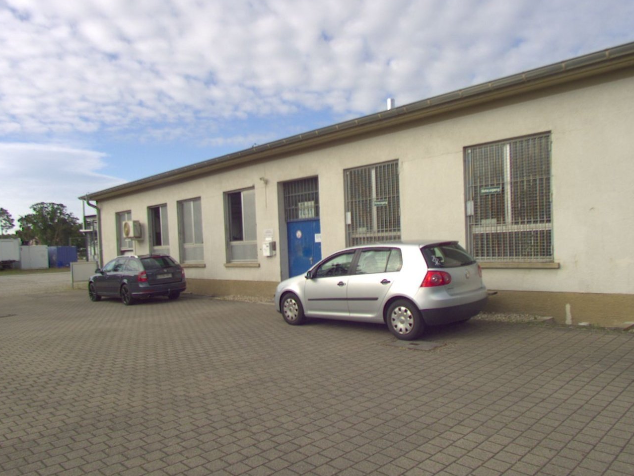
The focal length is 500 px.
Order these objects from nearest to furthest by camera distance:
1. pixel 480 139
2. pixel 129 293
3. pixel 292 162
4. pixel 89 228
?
1. pixel 480 139
2. pixel 292 162
3. pixel 129 293
4. pixel 89 228

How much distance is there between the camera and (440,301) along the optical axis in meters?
7.25

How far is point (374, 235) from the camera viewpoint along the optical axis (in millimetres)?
11611

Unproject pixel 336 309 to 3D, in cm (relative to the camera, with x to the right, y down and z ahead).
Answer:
(33, 121, 861)

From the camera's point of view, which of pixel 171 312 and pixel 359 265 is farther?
pixel 171 312

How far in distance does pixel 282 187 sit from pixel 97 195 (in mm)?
11521

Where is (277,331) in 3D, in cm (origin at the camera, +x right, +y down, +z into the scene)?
(-72, 164, 887)

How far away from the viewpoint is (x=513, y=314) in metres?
9.21

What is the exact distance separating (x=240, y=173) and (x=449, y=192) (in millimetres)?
7028

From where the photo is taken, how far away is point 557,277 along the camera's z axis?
8793mm

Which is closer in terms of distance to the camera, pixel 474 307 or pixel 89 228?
pixel 474 307

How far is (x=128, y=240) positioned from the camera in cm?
1972

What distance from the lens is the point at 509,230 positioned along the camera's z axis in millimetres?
9480

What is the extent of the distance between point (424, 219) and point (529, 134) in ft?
8.20

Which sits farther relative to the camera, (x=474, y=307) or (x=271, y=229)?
(x=271, y=229)

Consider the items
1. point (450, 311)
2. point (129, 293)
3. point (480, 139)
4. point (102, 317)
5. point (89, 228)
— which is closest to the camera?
point (450, 311)

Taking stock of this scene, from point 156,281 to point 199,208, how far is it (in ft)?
11.5

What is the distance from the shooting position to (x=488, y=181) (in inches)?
381

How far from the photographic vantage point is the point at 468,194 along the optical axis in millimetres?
9976

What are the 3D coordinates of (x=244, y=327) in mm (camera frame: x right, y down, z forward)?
(-1378, 1640, 9224)

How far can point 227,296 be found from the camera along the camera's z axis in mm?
15621

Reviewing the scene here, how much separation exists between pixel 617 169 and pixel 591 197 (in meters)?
0.54

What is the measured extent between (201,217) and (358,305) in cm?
963
